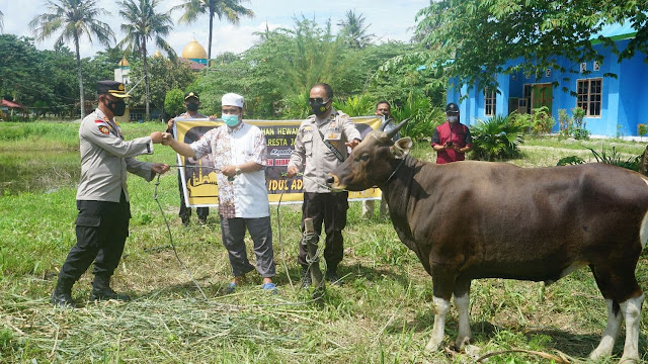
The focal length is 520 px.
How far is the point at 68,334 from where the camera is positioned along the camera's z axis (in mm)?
4129

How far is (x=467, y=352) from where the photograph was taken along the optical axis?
159 inches

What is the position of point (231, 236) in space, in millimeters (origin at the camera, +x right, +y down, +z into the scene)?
(-982, 574, 5547)

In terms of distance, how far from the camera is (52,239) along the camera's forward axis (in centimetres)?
692

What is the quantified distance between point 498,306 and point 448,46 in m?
3.87

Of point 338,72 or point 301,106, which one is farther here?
point 338,72

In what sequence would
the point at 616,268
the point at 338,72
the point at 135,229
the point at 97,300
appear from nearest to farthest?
the point at 616,268
the point at 97,300
the point at 135,229
the point at 338,72

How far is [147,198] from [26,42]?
48.9 meters

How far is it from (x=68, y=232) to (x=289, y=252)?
329cm

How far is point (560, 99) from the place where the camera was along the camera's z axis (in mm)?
21703

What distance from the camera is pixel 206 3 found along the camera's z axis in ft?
148

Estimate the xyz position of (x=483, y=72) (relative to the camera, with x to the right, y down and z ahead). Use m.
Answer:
(2.24, -1.54, 7.34)

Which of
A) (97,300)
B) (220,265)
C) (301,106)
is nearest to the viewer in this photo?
(97,300)

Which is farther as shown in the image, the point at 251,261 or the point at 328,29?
the point at 328,29

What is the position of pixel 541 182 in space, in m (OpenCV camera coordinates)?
(1.62, 0.00, 3.90)

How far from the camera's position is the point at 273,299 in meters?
4.88

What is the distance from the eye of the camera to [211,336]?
412cm

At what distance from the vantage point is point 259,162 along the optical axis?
5355 millimetres

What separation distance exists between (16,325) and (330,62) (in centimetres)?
2039

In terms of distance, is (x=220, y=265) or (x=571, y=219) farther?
(x=220, y=265)

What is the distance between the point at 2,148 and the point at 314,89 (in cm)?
2862

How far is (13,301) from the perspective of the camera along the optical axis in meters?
4.64

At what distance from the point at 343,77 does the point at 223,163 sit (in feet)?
62.0
